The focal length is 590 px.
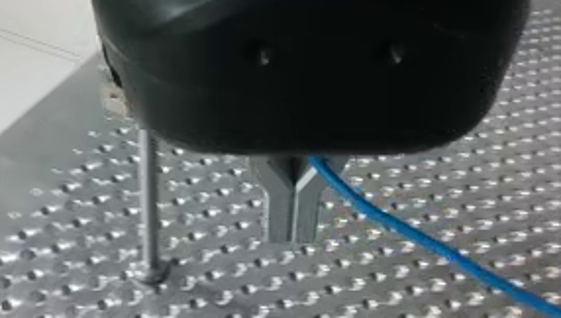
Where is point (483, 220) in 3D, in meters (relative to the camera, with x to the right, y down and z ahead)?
(0.124, 0.038, 0.371)

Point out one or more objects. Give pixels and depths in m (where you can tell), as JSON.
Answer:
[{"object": "blue cable", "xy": [450, 256]}, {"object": "thin post", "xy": [148, 201], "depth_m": 0.267}]

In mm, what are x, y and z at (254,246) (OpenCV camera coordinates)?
(-15, 49, 331)

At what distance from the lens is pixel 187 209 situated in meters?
0.340

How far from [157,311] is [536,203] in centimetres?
25.0

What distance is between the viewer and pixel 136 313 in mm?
283

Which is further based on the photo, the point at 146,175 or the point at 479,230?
the point at 479,230

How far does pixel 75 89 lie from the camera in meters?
0.408

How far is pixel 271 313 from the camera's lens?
0.295 metres

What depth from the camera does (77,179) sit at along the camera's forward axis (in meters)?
0.344

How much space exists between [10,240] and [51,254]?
0.078ft

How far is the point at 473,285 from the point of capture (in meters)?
0.330

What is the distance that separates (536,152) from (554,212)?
6.1 cm

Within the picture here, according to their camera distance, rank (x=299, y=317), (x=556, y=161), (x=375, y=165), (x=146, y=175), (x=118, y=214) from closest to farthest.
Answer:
(x=146, y=175), (x=299, y=317), (x=118, y=214), (x=375, y=165), (x=556, y=161)

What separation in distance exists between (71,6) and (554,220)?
1330 mm

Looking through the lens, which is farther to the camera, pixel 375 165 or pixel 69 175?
pixel 375 165

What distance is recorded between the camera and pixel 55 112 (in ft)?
1.264

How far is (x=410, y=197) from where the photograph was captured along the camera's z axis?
1.236 ft
